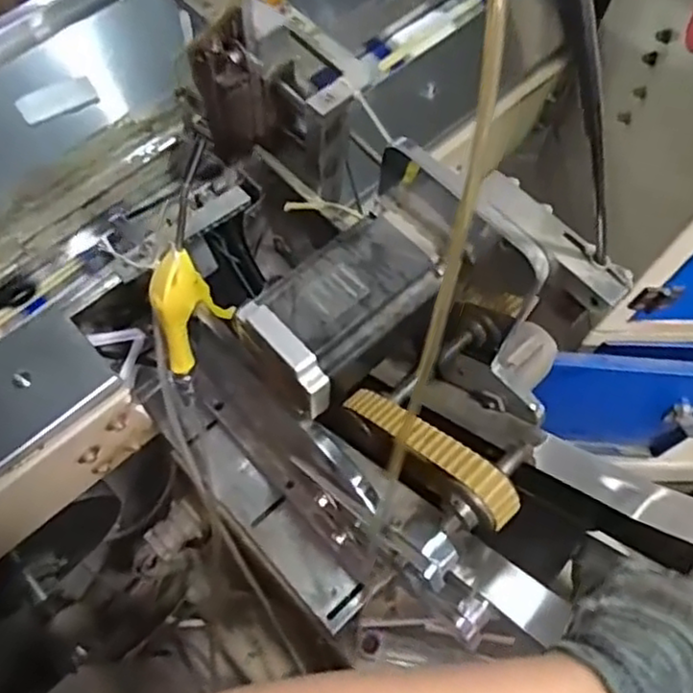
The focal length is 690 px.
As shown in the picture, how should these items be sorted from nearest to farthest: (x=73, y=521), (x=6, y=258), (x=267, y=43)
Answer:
(x=267, y=43), (x=6, y=258), (x=73, y=521)

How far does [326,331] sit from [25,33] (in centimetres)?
69.0

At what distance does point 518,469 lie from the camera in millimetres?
551

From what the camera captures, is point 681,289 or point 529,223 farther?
point 681,289

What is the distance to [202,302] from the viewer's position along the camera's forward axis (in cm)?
61.4

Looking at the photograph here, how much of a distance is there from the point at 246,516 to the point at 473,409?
289 mm

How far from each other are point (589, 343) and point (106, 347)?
0.623 m

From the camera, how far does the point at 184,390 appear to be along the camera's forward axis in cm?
66.3

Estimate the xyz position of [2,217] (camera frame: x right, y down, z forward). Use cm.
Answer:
(-36.6, -13.7, 72.9)

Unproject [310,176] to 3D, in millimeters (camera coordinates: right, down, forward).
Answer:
(-35, -166, 671)

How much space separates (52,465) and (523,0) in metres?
0.879

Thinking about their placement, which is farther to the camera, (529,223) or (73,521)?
(73,521)

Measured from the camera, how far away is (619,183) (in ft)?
2.690

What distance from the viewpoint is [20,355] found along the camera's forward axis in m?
0.688

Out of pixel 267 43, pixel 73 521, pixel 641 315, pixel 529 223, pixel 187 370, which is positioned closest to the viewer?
pixel 529 223

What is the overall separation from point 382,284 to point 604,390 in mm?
791

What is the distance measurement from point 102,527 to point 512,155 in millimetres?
893

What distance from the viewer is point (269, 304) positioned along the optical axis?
0.490 m

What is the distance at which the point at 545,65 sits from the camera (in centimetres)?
89.9

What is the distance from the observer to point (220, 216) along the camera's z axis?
24.84 inches

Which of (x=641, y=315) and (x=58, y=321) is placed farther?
(x=641, y=315)

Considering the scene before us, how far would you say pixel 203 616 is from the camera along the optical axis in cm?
113.0

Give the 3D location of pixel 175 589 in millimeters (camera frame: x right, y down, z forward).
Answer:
(-284, 403, 1137)
